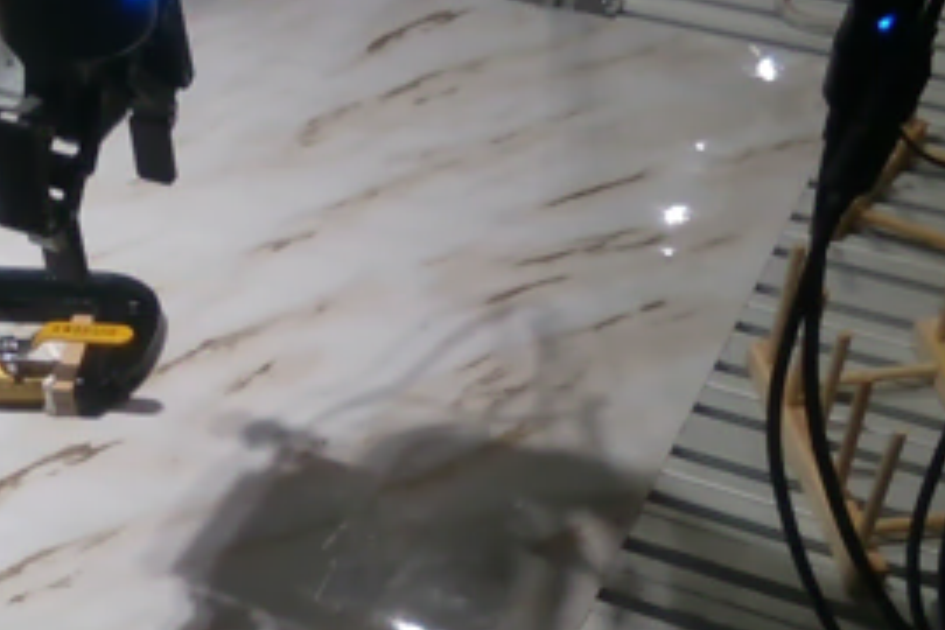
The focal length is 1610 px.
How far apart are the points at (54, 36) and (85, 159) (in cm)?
6.4
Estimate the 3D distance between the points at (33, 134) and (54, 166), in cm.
4.3
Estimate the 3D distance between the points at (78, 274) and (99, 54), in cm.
11.7
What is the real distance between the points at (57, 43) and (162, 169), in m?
0.142
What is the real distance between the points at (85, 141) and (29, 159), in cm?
4.0
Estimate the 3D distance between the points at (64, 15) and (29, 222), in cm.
9.6
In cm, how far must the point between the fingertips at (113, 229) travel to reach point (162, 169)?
4.5
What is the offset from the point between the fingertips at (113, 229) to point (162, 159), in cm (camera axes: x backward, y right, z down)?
-1.0, 2.5, -3.9
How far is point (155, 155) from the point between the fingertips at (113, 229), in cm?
4.7
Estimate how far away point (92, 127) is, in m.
0.762
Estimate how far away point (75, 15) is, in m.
0.711
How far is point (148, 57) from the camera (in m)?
0.835
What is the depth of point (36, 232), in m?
0.757
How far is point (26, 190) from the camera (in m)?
0.744
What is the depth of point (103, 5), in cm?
71.2
